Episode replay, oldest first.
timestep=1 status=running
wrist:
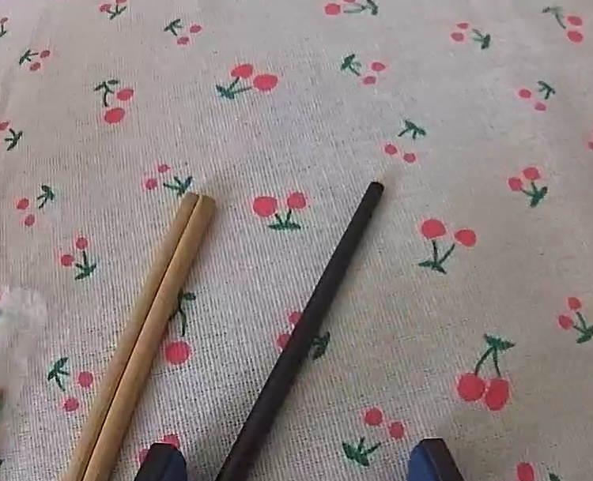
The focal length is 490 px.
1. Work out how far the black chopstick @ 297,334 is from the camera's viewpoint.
Approximately 13.1 cm.
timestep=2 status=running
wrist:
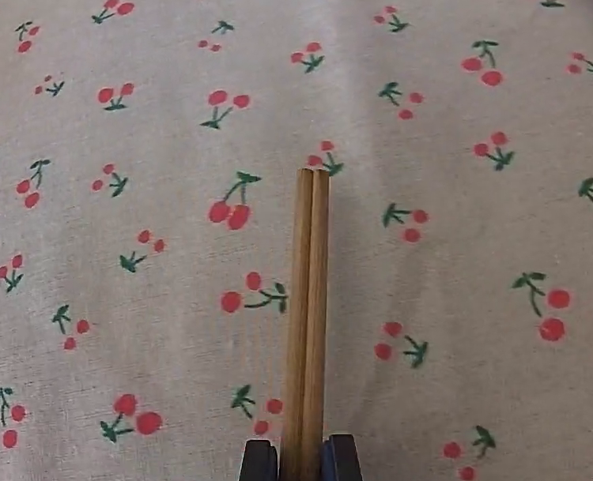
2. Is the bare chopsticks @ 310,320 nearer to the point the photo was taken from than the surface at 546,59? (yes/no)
Yes.
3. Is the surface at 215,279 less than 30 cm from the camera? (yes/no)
Yes.
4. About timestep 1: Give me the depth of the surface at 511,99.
Approximately 16.2 cm.
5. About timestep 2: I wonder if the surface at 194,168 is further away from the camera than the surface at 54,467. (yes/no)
Yes.
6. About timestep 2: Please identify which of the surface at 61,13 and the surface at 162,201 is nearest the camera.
The surface at 162,201.
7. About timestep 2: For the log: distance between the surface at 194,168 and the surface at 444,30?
Approximately 9.1 cm.
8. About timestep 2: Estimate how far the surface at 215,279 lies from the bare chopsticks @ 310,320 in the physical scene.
Approximately 3.4 cm.
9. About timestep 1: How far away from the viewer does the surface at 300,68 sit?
Approximately 17.0 cm.
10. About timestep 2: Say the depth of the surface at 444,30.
Approximately 17.3 cm.
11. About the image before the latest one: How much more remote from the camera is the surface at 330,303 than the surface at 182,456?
Approximately 2.3 cm.
